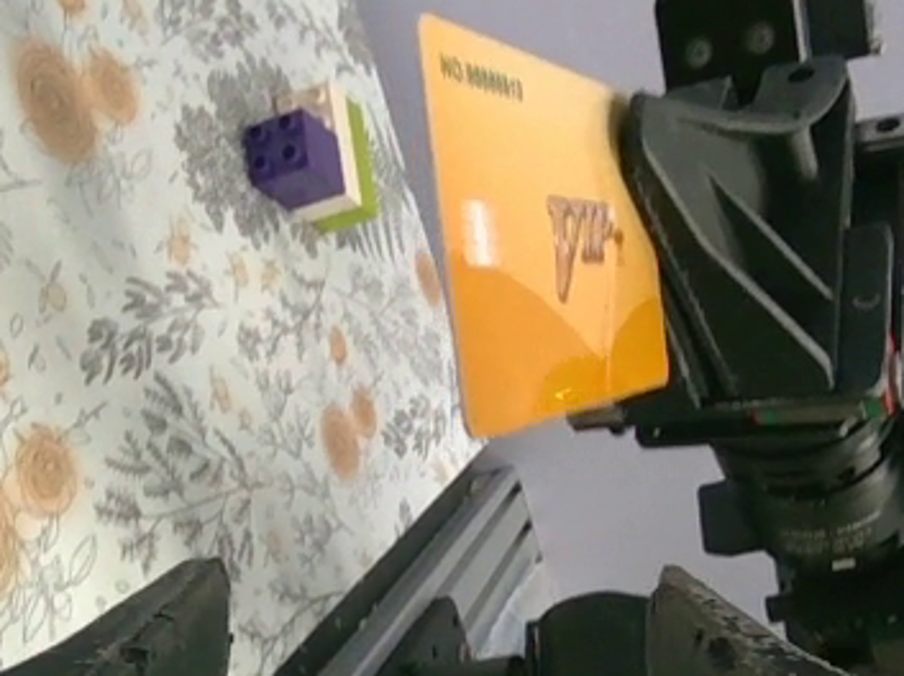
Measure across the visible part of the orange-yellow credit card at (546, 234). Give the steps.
Physical size ≈ 5.4 cm
Edge pixels: (522, 52), (570, 410)
Size in pixels = sqrt((570 - 522)^2 + (410 - 52)^2) = 361 px
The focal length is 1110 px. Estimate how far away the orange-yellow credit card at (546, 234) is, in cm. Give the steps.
Depth = focal length * physical size / size in pixels = 1110 * 5.4 / 361 = 16.6 cm
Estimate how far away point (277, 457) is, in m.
0.496
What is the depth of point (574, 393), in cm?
17.5
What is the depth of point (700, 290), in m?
0.217
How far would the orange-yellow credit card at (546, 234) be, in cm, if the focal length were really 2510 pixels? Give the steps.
Depth = focal length * physical size / size in pixels = 2510 * 5.4 / 361 = 37.5 cm
